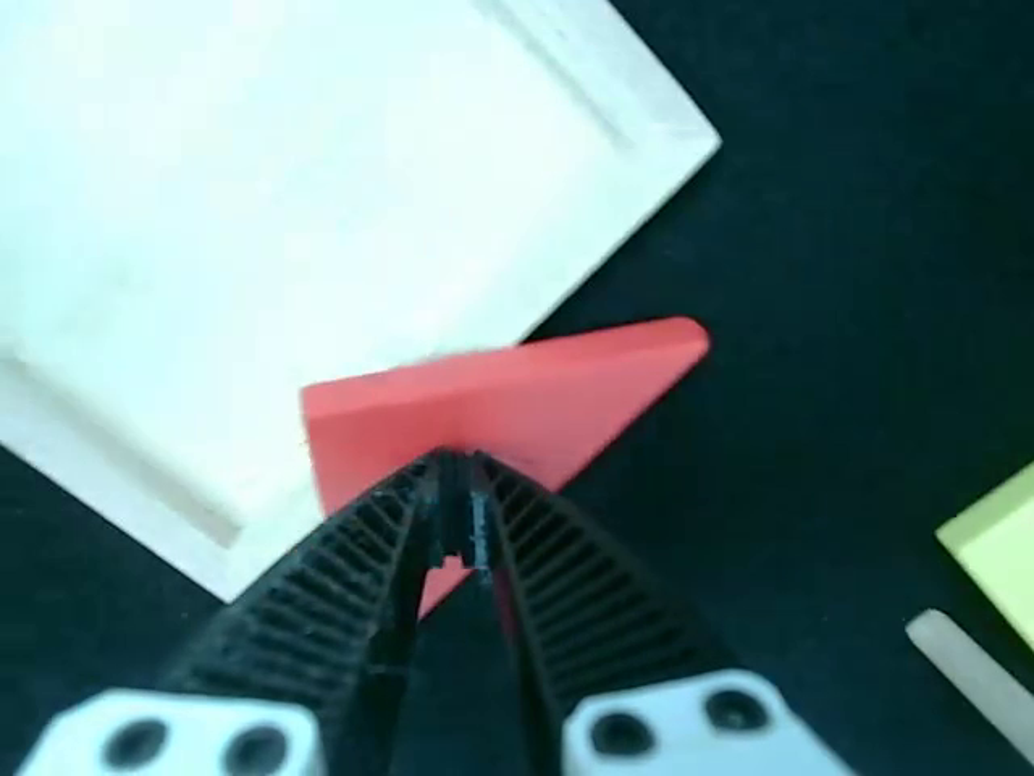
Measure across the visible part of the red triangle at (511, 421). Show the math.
Actual size: about 6.2 cm
Opposite edges: (312, 457), (659, 395)
Size in pixels = sqrt((659 - 312)^2 + (457 - 395)^2) = 352 px
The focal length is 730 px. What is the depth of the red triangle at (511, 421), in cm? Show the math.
Distance from the camera = focal length * actual size / size in pixels = 730 * 6.2 / 352 = 12.9 cm
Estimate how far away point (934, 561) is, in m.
0.15
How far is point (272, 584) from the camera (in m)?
0.10
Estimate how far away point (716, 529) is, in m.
0.14
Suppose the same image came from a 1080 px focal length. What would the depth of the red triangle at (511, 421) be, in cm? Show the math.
Distance from the camera = focal length * actual size / size in pixels = 1080 * 6.2 / 352 = 19.0 cm
